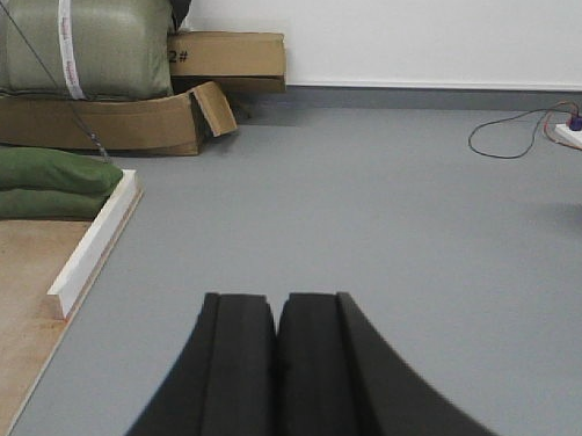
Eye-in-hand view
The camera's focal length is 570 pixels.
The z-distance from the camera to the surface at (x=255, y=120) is 2.57 m.
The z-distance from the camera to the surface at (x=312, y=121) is 2.56 m.
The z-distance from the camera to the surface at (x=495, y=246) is 1.75 m.
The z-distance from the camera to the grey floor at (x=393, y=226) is 1.84 m.
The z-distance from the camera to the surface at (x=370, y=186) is 2.06 m.
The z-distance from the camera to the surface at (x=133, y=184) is 1.92 m.
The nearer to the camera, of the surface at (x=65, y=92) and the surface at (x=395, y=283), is the surface at (x=395, y=283).
